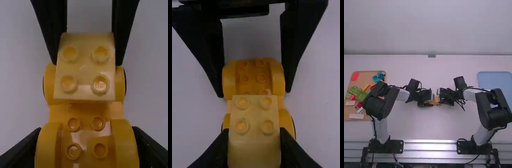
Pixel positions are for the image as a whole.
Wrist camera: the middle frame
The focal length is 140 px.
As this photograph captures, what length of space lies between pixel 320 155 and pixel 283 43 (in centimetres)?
10.7

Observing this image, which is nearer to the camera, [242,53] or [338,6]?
[242,53]

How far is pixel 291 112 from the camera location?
0.459ft

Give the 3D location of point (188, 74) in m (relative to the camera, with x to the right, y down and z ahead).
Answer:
(-0.078, -0.011, 0.157)

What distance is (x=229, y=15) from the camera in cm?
13.2

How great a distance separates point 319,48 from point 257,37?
0.253 feet

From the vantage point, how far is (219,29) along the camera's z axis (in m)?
0.12

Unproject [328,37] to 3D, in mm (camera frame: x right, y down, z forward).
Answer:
(92, -58, 173)

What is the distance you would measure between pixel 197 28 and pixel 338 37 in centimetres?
16.6

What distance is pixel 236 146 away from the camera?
0.08m

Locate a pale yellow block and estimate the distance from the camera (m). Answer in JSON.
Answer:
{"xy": [254, 116], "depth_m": 0.093}

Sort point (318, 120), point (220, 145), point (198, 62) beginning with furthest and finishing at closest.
point (198, 62), point (318, 120), point (220, 145)

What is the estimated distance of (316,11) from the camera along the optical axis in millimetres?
86

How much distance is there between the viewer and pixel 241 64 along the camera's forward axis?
0.436 feet

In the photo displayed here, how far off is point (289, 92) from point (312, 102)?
25mm

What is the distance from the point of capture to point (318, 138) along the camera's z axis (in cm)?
13.1

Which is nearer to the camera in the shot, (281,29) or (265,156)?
(265,156)

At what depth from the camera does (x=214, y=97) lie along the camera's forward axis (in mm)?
146
